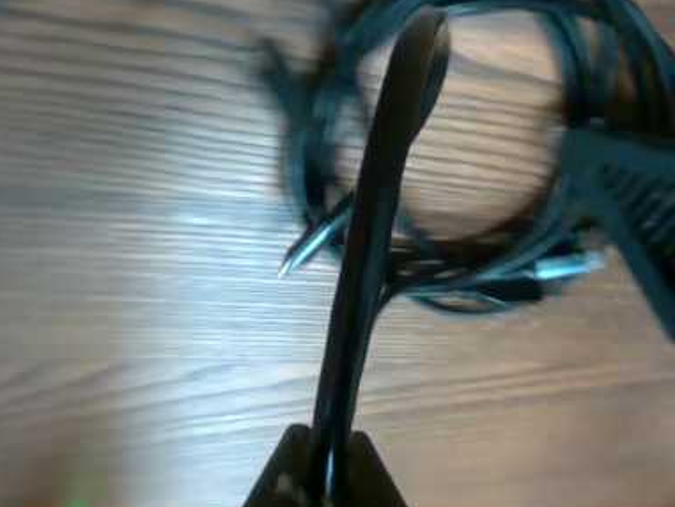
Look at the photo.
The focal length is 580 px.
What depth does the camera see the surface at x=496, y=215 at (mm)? 235 mm
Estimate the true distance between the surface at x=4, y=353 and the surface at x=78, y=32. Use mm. 145 mm
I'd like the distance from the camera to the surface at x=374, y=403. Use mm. 303 mm
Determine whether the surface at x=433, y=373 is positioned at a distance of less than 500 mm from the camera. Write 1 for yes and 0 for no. 1
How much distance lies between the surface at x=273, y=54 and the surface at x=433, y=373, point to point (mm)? 184 mm
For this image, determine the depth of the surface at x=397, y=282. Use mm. 241 mm
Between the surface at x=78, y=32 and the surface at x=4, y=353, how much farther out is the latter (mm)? 75 mm
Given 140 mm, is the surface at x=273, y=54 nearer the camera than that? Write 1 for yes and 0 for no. 0
